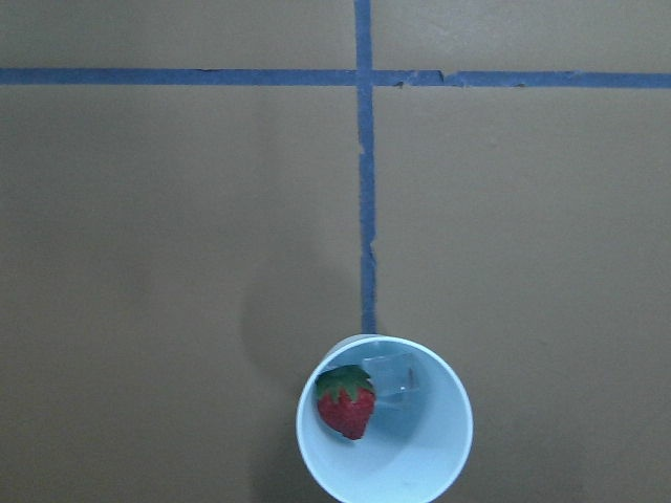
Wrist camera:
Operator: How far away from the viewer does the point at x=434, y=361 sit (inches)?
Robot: Depth: 9.0 in.
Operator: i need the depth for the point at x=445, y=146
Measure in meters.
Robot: 0.299 m, roughly.
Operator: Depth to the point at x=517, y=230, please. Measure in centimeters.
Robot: About 30.0 cm from the camera.
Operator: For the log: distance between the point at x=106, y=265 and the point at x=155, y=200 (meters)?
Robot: About 0.048 m, straight-line.
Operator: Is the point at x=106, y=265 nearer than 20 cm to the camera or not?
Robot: no
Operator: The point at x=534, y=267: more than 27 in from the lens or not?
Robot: no
